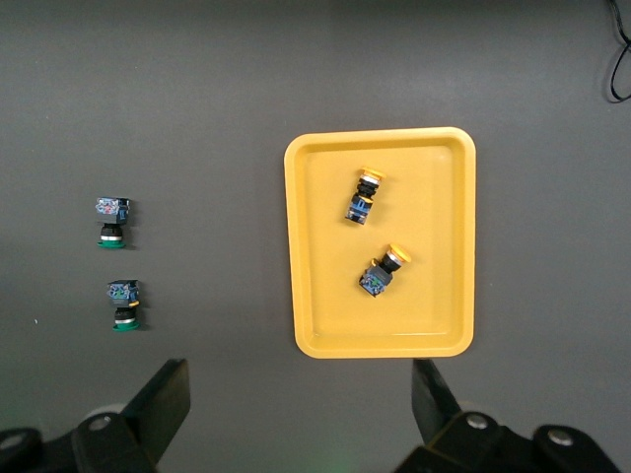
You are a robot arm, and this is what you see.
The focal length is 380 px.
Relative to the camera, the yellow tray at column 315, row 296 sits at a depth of 597 mm.
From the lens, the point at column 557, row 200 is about 548 mm away.
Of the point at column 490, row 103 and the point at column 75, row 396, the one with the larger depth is the point at column 75, row 396.
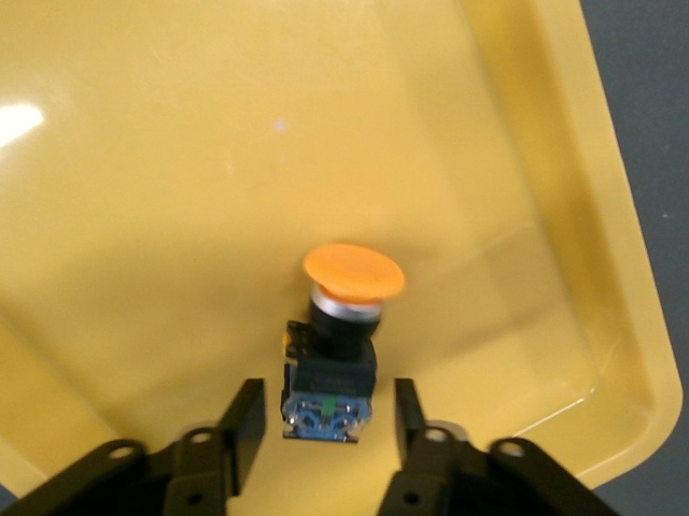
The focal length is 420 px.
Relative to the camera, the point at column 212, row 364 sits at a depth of 186 mm.
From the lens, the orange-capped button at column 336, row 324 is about 154 mm away.
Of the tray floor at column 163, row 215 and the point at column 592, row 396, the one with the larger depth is the point at column 592, row 396.
